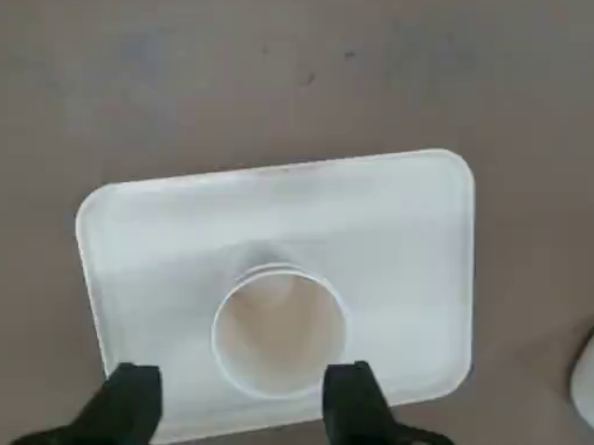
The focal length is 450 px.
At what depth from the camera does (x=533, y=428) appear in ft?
1.441

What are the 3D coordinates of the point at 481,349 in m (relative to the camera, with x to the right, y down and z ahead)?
(0.165, 0.114, 0.409)

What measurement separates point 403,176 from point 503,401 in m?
0.240

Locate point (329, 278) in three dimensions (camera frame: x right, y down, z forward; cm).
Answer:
(2.6, 4.5, 36.6)

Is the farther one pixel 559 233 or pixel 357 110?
pixel 559 233

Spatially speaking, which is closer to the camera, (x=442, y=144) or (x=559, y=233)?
(x=442, y=144)

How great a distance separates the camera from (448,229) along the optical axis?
37.4 cm

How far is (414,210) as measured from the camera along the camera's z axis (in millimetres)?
366

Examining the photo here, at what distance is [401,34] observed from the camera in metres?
0.339

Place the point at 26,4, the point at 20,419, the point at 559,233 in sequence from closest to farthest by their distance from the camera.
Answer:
the point at 26,4
the point at 20,419
the point at 559,233

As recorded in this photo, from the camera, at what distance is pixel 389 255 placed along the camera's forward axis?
14.58 inches

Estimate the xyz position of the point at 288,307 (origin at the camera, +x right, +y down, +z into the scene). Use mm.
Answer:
(-7, 64, 338)

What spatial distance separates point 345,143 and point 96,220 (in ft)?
0.635

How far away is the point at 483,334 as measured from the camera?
40.6 cm

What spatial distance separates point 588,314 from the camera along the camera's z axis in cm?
42.1

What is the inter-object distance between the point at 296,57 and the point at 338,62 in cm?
3.1

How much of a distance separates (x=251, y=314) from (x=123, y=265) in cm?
10.4

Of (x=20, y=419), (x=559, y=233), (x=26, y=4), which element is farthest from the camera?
(x=559, y=233)

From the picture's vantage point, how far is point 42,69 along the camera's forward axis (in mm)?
301

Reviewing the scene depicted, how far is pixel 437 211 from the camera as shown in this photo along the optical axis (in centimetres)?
36.9

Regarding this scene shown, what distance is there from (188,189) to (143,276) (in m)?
0.075

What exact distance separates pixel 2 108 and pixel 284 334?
0.251m

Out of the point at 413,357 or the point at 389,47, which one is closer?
the point at 389,47
